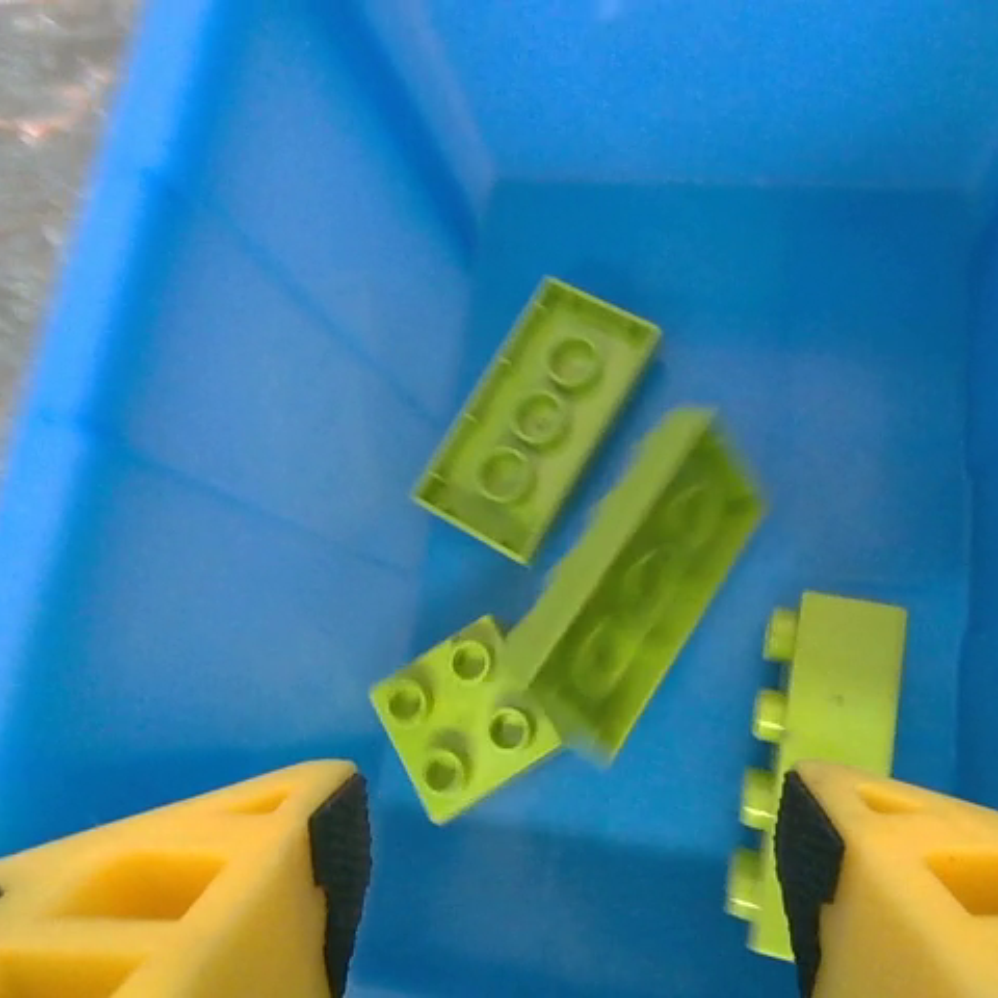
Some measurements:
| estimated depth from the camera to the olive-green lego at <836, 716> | 15 cm |
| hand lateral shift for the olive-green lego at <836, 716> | 5 cm right |
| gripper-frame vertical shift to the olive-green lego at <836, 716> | 3 cm down |
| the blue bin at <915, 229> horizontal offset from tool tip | 8 cm right |
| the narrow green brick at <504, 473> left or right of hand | left |
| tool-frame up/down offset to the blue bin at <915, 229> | 4 cm up |
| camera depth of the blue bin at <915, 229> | 20 cm |
